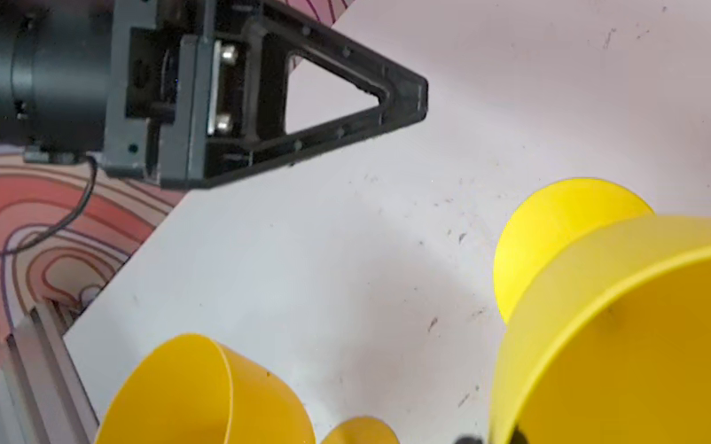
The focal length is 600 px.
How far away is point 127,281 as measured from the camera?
65.3cm

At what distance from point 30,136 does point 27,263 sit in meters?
0.504

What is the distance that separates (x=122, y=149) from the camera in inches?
8.05

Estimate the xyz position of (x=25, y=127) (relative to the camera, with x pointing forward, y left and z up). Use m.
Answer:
(0.228, 0.109, 0.033)

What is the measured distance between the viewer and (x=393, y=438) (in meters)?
0.424

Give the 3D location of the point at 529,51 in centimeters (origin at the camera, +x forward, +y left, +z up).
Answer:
(49.9, -15.4, 14.2)

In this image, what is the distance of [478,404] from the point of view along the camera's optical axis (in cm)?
40.2

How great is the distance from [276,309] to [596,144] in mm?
290

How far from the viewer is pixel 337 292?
0.505 metres

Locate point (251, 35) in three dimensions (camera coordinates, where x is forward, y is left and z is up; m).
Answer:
(0.197, 0.032, 0.057)

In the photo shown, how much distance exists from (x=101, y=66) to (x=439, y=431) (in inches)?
11.73

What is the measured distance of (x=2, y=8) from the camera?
0.220m

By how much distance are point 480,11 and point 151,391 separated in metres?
0.405

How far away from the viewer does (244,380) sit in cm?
30.9

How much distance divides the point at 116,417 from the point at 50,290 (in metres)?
0.423

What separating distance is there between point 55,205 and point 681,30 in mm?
615

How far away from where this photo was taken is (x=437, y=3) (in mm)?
592

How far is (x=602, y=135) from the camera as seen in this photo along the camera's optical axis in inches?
16.77
